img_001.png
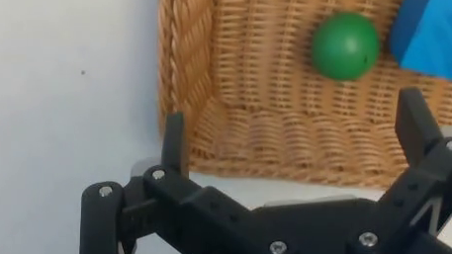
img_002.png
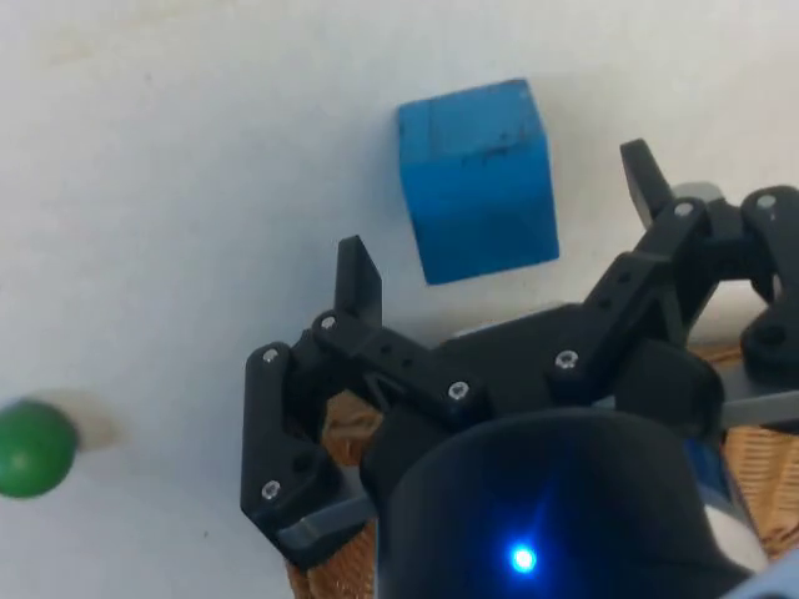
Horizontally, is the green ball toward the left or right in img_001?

right

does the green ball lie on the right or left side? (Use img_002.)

left

